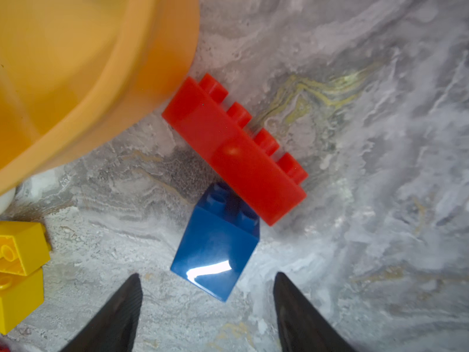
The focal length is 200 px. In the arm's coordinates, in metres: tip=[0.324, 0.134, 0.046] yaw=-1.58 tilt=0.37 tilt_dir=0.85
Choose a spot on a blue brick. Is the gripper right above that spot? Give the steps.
Blue brick: at (215, 243)
Where the gripper would land: (206, 277)
Error right in the picture ≈ 0.004 m
Error up in the picture ≈ 0.018 m
Picture right, in the arm's axes = (cos(yaw), sin(yaw)) = (cos(-1.58), sin(-1.58)) = (-0.009, -1.000)
Picture up, in the arm's axes = (-sin(yaw), cos(yaw)) = (1.000, -0.009)
Move = error right × picture right + error up × picture up = 0.004 × (-0.009, -1.000) + 0.018 × (1.000, -0.009) = (0.018, -0.004) m
Goal = tip + move = (0.324, 0.134) + (0.018, -0.004) = (0.342, 0.130) m
Distance to move = √(0.018² + (-0.004)²) = 0.018 m
Lined up (within 0.02 m)? 0.018 < 0.02, so yes
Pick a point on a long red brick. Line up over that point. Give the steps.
Long red brick: at (233, 149)
Where the gripper would land: (206, 277)
Error right in the picture ≈ 0.011 m
Error up in the picture ≈ 0.061 m
Picture right, in the arm's axes = (cos(yaw), sin(yaw)) = (cos(-1.58), sin(-1.58)) = (-0.009, -1.000)
Picture up, in the arm's axes = (-sin(yaw), cos(yaw)) = (1.000, -0.009)
Move = error right × picture right + error up × picture up = 0.011 × (-0.009, -1.000) + 0.061 × (1.000, -0.009) = (0.061, -0.012) m
Goal = tip + move = (0.324, 0.134) + (0.061, -0.012) = (0.385, 0.122) m
Distance to move = √(0.061² + (-0.012)²) = 0.062 m
Lined up before the move (within 0.02 m)? 0.062 ≥ 0.02, so no
